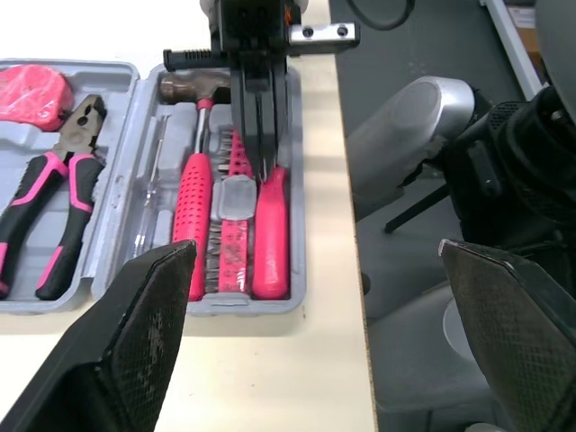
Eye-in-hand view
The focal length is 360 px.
Given the spot at pixel (229, 232) and the spot at pixel (47, 90), return the one farther from the camera. Reply in plain English.

That would be the spot at pixel (47, 90).

ok so the hammer @ (191, 216) and the spot at pixel (179, 84), which one is further away from the camera in this shot
Reply in plain English.

The spot at pixel (179, 84) is the more distant one.

Given the spot at pixel (427, 388) and the spot at pixel (273, 262), return the one farther from the camera. Reply in plain English.

The spot at pixel (427, 388) is more distant.

The spot at pixel (293, 78) — depth? Reply in plain English.

27.8 cm.

how far is the spot at pixel (273, 262) from the hammer @ (191, 216) in real life
Reply in plain English.

Roughly 6.0 cm in a straight line.

Find the depth of the spot at pixel (522, 213). Reply in plain English.

Roughly 26.9 cm.

Tell me the distance between the spot at pixel (179, 84) and the spot at pixel (522, 213). Reply in plain English.

Looks like 28.2 cm.

